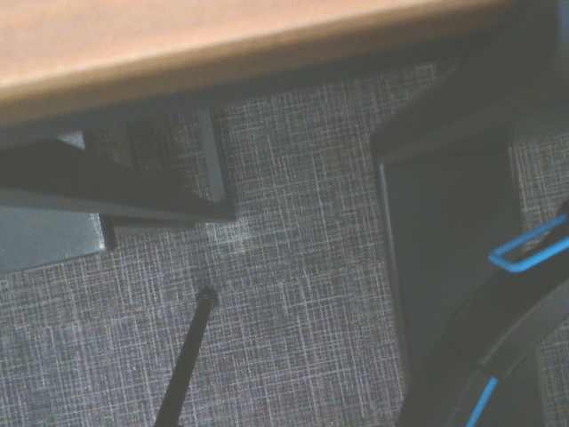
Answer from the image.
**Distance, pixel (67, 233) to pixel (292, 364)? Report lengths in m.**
0.540 m

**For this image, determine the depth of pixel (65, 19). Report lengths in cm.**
9.5 cm

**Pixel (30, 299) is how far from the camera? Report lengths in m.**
0.829 m

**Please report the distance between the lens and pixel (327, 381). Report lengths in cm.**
81.6 cm

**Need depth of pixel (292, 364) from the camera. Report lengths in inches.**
32.2 in

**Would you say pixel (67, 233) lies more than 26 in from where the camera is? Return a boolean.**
false

